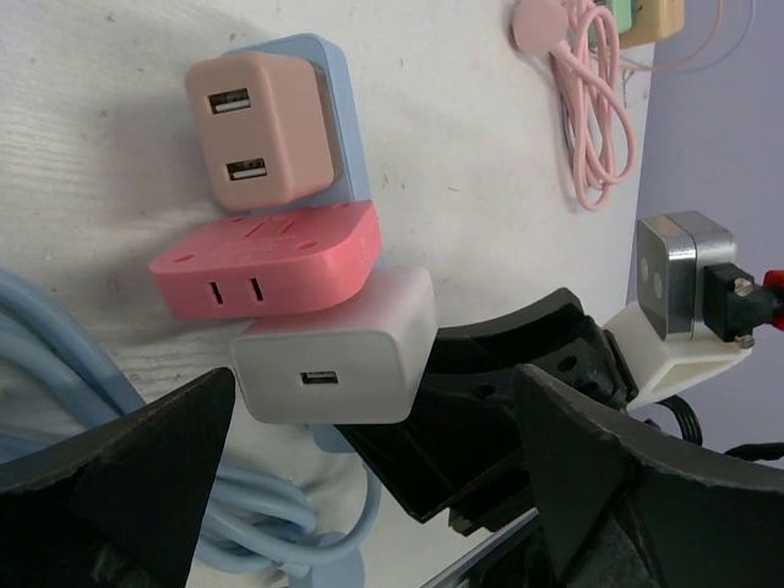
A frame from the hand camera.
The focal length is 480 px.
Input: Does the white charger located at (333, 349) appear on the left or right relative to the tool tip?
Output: left
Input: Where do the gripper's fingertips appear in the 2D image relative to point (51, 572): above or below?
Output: Above
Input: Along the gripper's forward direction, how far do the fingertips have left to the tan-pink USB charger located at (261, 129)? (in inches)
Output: 1.5
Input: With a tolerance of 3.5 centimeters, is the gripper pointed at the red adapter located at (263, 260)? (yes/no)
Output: No
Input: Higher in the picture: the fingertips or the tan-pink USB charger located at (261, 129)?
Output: The tan-pink USB charger located at (261, 129)
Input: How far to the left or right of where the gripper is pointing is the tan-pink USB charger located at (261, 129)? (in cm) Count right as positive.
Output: -2.9
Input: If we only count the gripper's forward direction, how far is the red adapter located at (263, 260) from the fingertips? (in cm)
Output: 1.4
